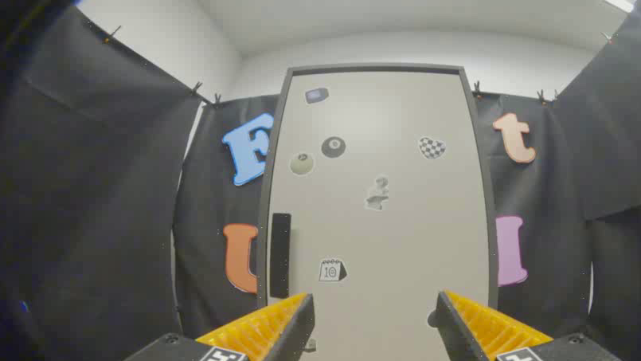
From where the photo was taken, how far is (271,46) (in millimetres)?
2222

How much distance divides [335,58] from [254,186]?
4.869 feet

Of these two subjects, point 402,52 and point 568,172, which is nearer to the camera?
point 568,172

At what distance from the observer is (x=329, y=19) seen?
1830mm

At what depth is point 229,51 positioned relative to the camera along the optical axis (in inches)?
88.57

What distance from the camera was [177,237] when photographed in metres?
1.097

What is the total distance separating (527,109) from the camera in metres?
0.864

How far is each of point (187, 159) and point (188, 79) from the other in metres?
1.091

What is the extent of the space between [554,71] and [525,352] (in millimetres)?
2416

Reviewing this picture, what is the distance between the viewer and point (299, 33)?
80.13 inches

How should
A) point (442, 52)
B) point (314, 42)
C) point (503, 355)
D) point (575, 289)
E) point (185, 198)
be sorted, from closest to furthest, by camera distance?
point (503, 355) < point (575, 289) < point (185, 198) < point (442, 52) < point (314, 42)

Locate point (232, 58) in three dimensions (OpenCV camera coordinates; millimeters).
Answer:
(-1005, -1469, 2311)

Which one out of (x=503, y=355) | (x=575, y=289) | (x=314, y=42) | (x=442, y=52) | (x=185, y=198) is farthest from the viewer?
(x=314, y=42)

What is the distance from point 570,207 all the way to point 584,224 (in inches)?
4.13

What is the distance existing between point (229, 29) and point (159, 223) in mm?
2112

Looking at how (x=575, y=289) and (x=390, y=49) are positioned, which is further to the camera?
(x=390, y=49)

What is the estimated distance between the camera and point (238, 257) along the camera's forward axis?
0.994m

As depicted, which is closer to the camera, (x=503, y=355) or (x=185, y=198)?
(x=503, y=355)

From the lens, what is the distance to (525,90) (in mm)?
1295

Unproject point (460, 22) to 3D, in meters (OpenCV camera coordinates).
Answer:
(1.085, -1.608, 1.538)

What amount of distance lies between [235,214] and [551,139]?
142.1cm

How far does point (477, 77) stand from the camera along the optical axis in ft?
4.762

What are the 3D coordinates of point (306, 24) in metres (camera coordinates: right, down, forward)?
(-0.218, -1.620, 1.909)
